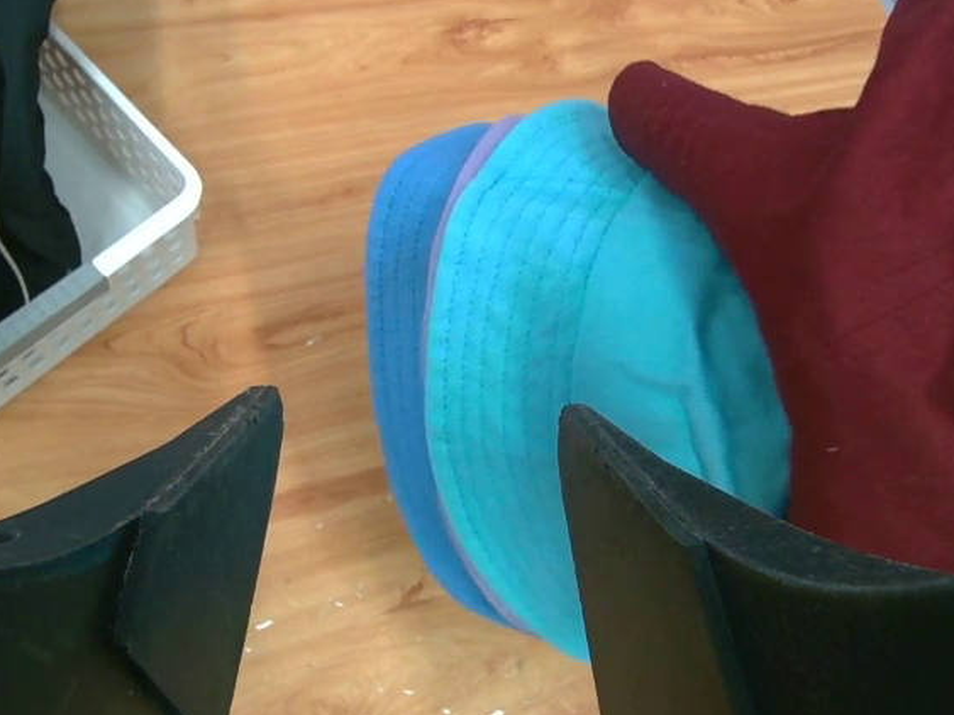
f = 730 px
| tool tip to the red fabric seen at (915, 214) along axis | 2.6 cm |
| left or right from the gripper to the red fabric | right |
